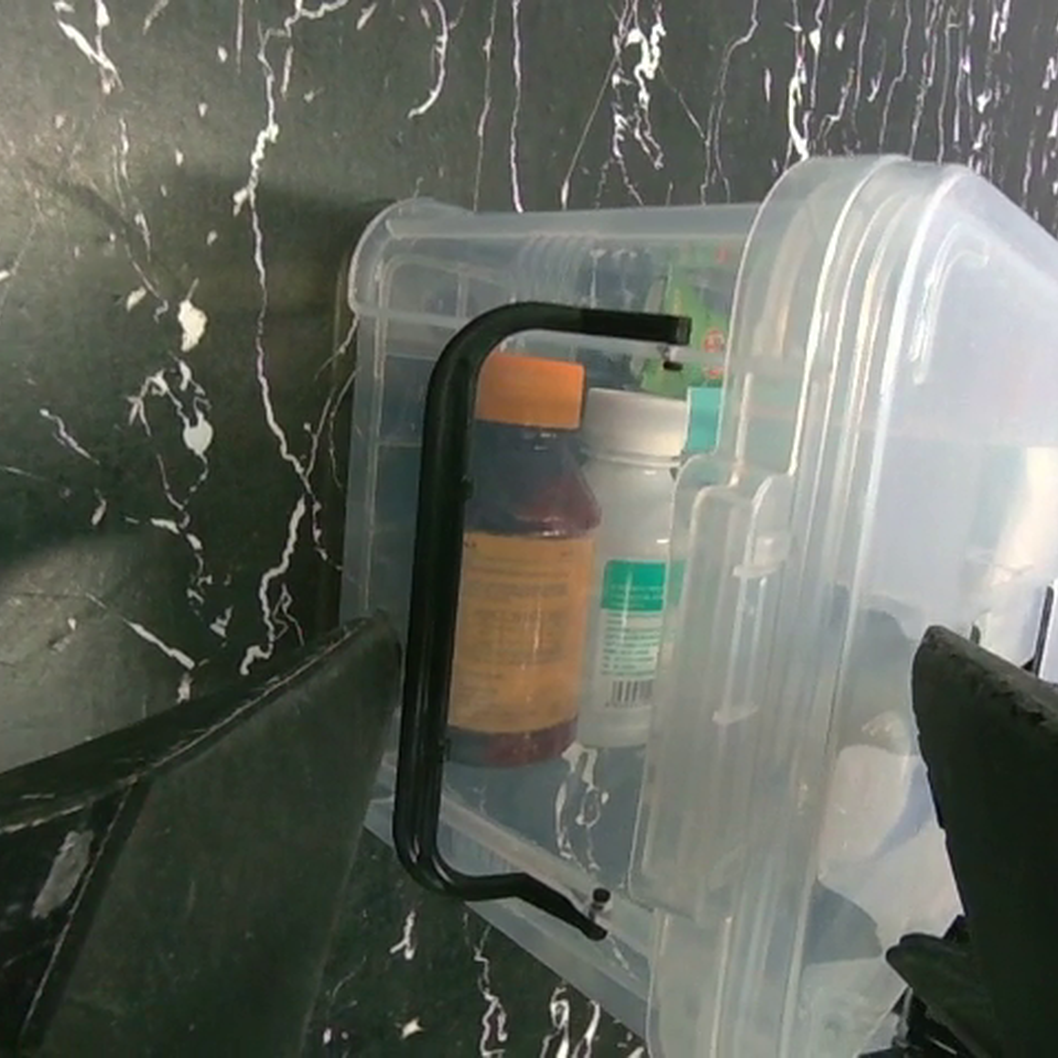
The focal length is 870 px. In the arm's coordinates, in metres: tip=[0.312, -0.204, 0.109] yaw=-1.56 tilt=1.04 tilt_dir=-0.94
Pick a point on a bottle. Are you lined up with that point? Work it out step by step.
Bottle: at (633, 430)
Going straight down, the gripper lands at: (647, 644)
Gap right in the image ≈ 0.075 m
Gap up in the image ≈ 0.015 m
Image right, in the arm's axes = (cos(yaw), sin(yaw)) = (cos(-1.56), sin(-1.56)) = (0.011, -1.000)
Image up, in the arm's axes = (-sin(yaw), cos(yaw)) = (1.000, 0.011)
Move = gap right × image right + gap up × image up = 0.075 × (0.011, -1.000) + 0.015 × (1.000, 0.011) = (0.016, -0.075) m
New position = tip + move = (0.312, -0.204) + (0.016, -0.075) = (0.328, -0.279) m
Distance to move = √(0.016² + (-0.075)²) = 0.077 m
Lined up (within 0.02 m)? 0.077 ≥ 0.02, so no
